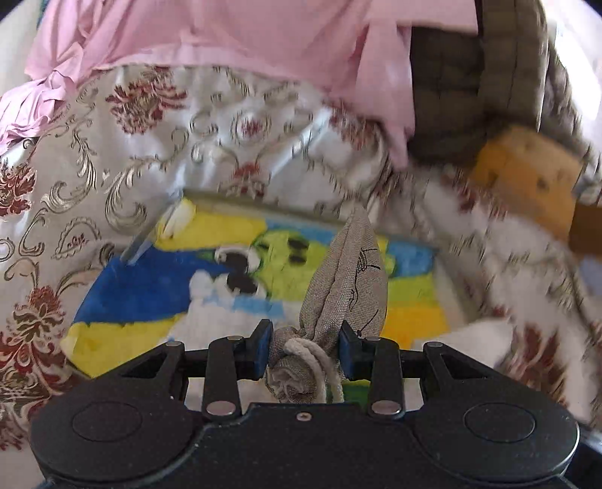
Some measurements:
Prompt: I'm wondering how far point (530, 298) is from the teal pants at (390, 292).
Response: I don't see any teal pants in this image.

Prompt: What depth does the camera see the dark quilted cushion at?
Response: Maybe 17.4 inches.

Prompt: Is the camera closer to point (211, 269) than to point (501, 397)?
Response: no

